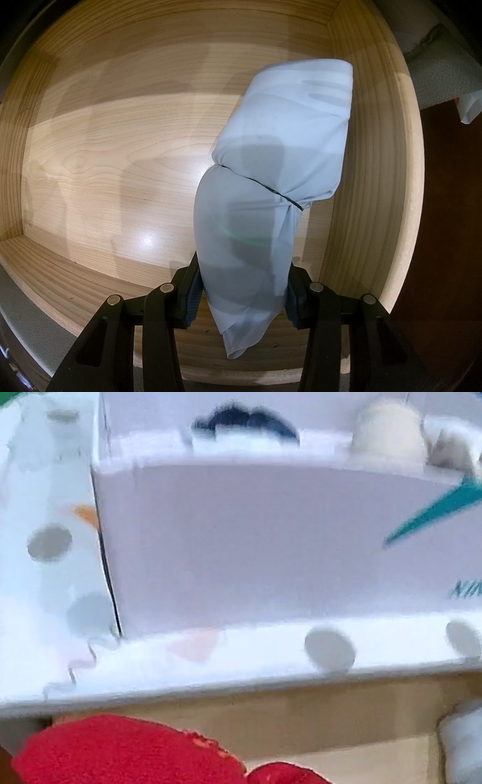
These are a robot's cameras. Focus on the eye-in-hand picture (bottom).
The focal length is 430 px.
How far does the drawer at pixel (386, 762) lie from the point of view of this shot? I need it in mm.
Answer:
~343 millimetres
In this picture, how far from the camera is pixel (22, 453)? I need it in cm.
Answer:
~32.5 centimetres
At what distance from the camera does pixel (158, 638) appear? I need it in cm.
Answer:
~23.1 centimetres
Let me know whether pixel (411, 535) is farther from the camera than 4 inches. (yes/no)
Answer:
Yes
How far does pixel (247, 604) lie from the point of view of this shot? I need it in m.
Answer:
~0.231 metres
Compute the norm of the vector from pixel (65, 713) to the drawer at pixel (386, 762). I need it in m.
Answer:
~0.277 metres
